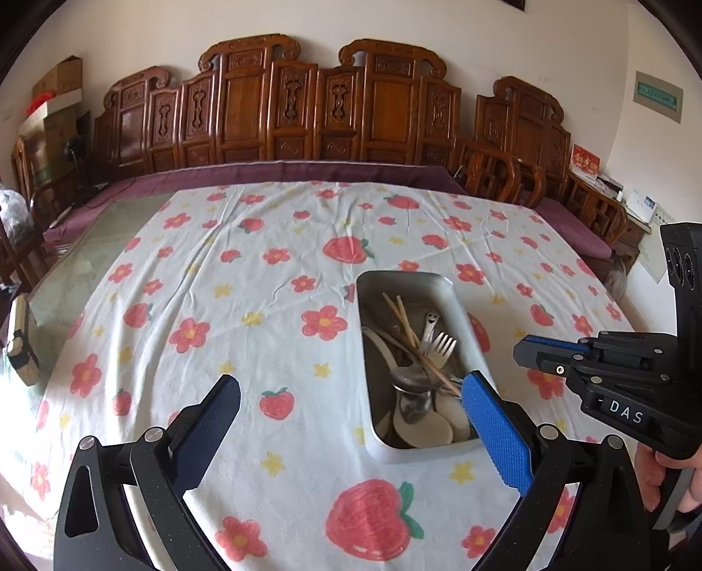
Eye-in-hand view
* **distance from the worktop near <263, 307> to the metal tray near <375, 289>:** 14.5 cm.
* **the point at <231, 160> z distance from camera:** 116.8 cm.
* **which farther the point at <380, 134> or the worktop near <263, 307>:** The point at <380, 134>.
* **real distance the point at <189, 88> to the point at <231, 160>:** 50.6 cm.
